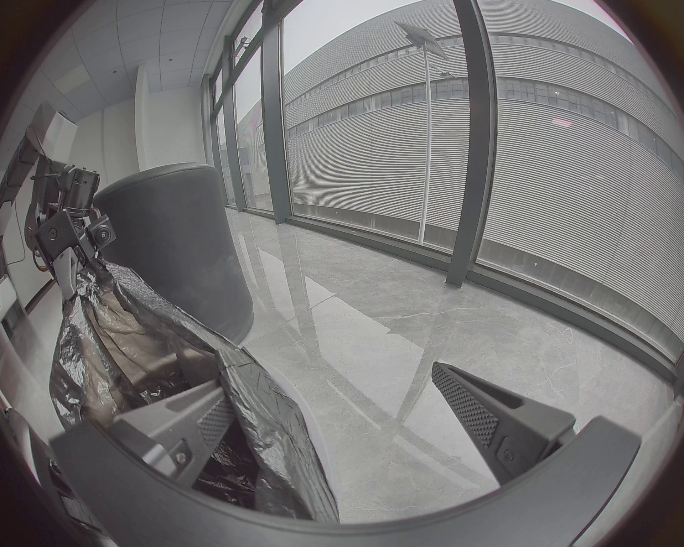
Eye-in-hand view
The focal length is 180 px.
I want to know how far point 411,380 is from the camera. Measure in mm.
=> about 331 mm
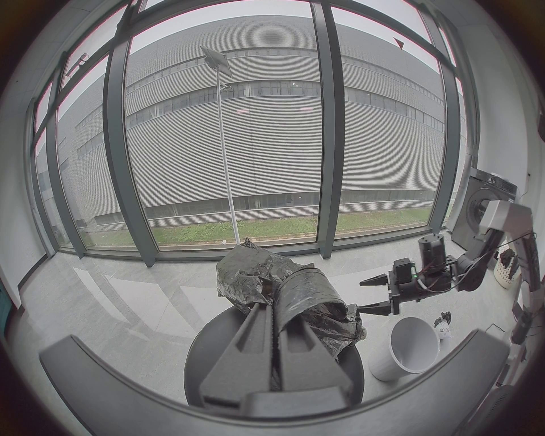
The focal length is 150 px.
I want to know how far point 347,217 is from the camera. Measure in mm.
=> about 1032 mm
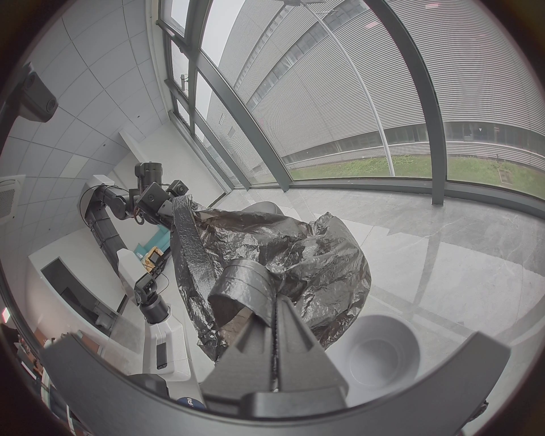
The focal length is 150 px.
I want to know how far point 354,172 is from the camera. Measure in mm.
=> about 940 mm
